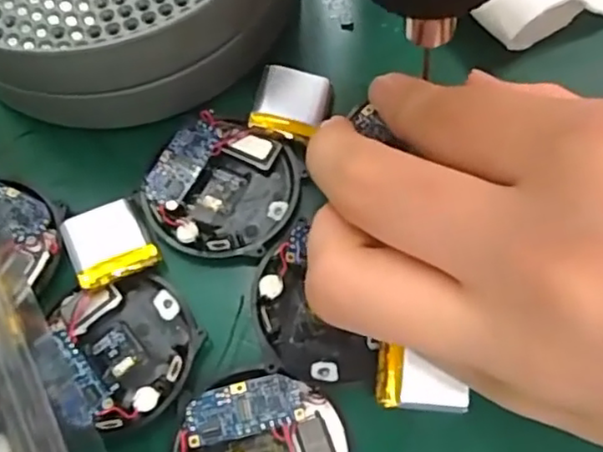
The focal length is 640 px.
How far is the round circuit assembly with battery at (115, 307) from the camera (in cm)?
16.3
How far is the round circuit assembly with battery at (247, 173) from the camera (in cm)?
18.1
